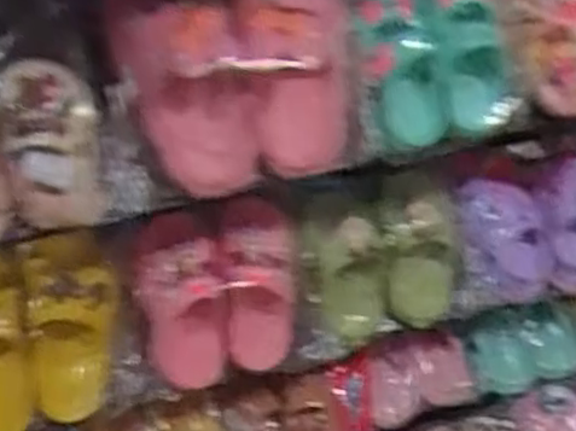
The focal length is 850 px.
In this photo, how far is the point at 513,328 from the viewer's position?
1124mm

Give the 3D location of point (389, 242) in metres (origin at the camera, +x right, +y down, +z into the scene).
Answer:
(0.110, 0.029, 0.927)

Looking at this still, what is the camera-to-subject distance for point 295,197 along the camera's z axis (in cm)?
94.3

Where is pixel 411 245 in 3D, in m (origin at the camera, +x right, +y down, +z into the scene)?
(0.136, 0.034, 0.944)

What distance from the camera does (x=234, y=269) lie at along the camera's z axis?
2.851 ft

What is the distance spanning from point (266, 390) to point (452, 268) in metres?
0.258

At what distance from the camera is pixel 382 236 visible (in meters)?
0.929

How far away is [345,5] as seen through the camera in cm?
77.9

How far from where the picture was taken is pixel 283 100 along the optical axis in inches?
29.85

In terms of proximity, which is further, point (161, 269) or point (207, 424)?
point (207, 424)

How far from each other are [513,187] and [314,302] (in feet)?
0.910

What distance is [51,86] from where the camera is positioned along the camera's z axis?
28.13 inches

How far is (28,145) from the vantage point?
0.700 m

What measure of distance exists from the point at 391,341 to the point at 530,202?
0.248m

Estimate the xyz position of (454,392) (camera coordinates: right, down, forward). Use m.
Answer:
(0.206, 0.219, 1.053)

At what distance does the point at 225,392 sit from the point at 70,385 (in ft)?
0.666

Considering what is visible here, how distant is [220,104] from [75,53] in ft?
0.469

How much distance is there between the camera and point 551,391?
3.427 ft

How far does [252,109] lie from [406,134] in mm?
153

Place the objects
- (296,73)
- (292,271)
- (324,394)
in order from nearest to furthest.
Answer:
(296,73)
(292,271)
(324,394)

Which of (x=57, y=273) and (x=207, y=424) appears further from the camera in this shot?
(x=207, y=424)

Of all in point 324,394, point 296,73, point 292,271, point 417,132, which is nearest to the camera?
point 296,73
